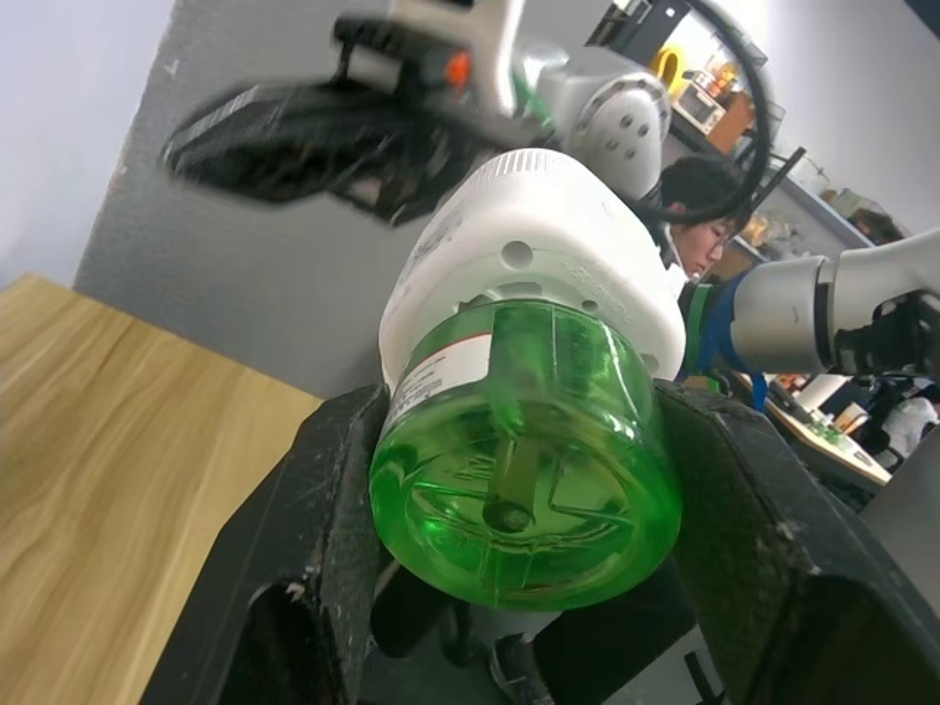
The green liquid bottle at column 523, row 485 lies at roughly 7.8 cm from the camera.
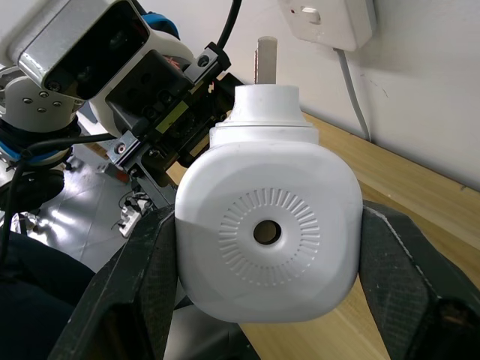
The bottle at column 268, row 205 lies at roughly 8.6 cm from the camera.
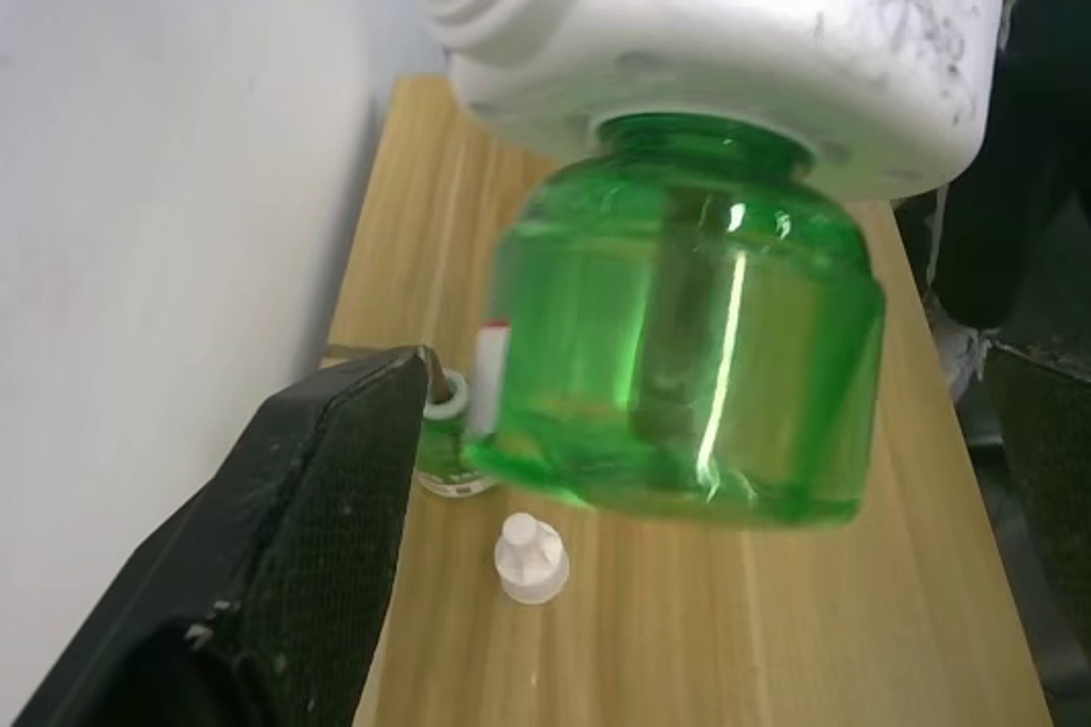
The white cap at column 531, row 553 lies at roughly 29.2 cm from the camera.
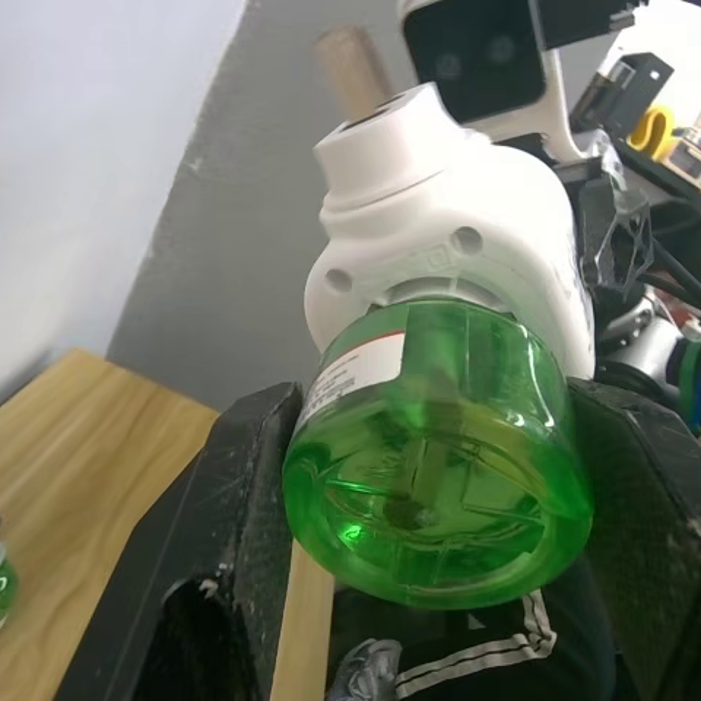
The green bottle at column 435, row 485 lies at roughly 8.1 cm from the camera.
